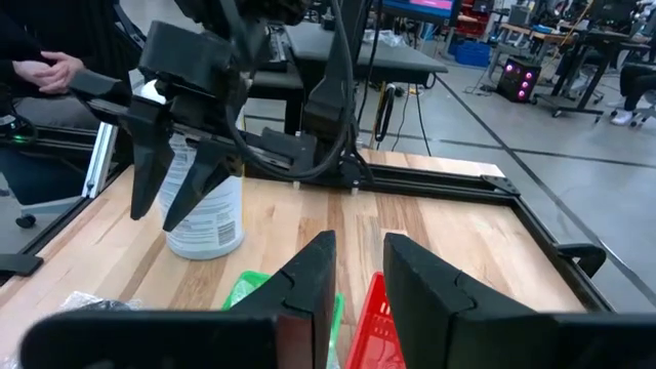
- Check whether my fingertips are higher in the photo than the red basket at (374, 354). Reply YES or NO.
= YES
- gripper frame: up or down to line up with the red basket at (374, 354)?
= down
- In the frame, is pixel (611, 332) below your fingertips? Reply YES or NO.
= YES
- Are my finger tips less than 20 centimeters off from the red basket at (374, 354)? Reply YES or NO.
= NO
